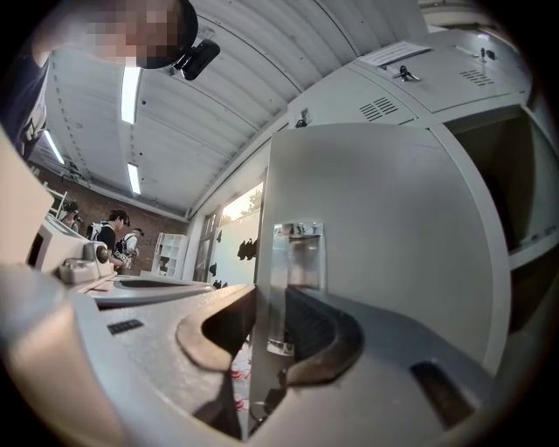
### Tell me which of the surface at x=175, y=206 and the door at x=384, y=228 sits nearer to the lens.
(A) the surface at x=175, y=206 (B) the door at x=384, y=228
B

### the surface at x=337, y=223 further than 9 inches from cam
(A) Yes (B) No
B

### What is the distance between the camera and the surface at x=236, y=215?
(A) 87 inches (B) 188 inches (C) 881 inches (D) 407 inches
A

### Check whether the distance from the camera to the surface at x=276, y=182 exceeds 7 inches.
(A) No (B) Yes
A

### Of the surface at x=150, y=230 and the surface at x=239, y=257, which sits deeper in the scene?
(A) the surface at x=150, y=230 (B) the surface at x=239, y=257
A

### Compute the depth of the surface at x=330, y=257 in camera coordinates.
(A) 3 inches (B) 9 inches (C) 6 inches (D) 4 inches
D

